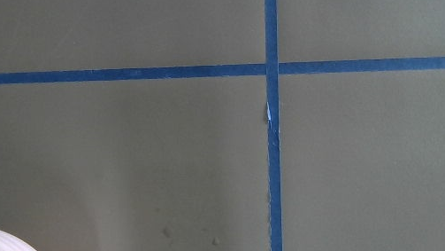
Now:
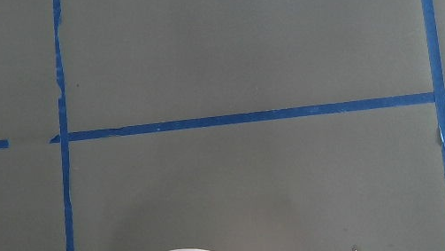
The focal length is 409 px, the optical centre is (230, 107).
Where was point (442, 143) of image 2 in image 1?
[269, 121]
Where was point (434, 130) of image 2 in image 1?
[262, 107]
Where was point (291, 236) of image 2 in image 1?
[99, 213]
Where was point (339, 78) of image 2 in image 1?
[166, 39]
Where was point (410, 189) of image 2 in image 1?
[231, 169]
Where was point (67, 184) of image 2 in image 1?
out of view
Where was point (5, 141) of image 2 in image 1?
out of view
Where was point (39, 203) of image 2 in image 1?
out of view
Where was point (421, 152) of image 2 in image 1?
[246, 129]
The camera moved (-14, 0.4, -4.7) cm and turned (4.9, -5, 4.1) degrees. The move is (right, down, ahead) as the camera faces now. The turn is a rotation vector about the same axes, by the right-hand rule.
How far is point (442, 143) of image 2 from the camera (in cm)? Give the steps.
Same point in image 1: (269, 121)
Lens distortion: small
With the camera's turn undone = (269, 121) rotated by (-4.9, 5, -4.1) degrees = (308, 152)
Parallax in x = 308 − 442 = -134 px
Pixels from centre = 308 − 230 = 78 px
Depth = (focal length × move right − pixels from centre × move ahead) ÷ parallax = (409 × (-14) − 78 × (-4.7)) ÷ (-134) = (-5726 − (-366.6)) ÷ (-134) = -5359.4 ÷ (-134) = 40.0 cm
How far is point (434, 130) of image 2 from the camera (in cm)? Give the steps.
Same point in image 1: (262, 107)
Lens distortion: small
With the camera's turn undone = (262, 107) rotated by (-4.9, 5, -4.1) degrees = (300, 139)
Parallax in x = 300 − 434 = -134 px
Pixels from centre = 300 − 230 = 70 px
Depth = (focal length × move right − pixels from centre × move ahead) ÷ parallax = (409 × (-14) − 70 × (-4.7)) ÷ (-134) = (-5726 − (-329)) ÷ (-134) = -5397 ÷ (-134) = 40.3 cm
